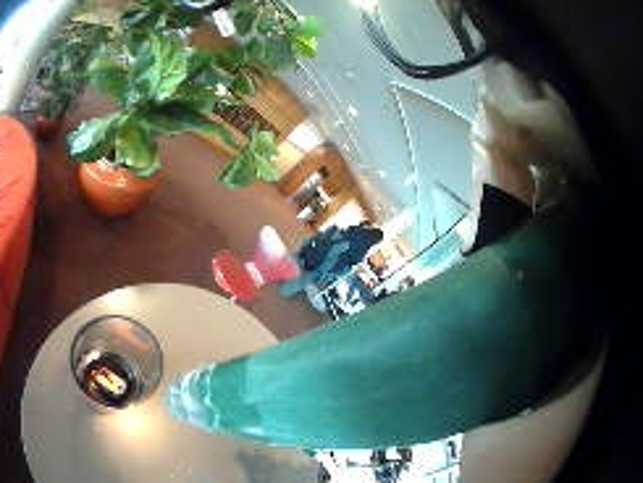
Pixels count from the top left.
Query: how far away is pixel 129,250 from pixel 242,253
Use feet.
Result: 4.7ft
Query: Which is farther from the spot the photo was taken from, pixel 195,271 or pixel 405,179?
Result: Pixel 405,179
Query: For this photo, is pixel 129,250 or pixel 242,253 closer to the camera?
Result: Pixel 129,250
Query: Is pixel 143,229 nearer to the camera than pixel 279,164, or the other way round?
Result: Pixel 143,229
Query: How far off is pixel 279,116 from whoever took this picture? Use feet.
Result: 18.7ft
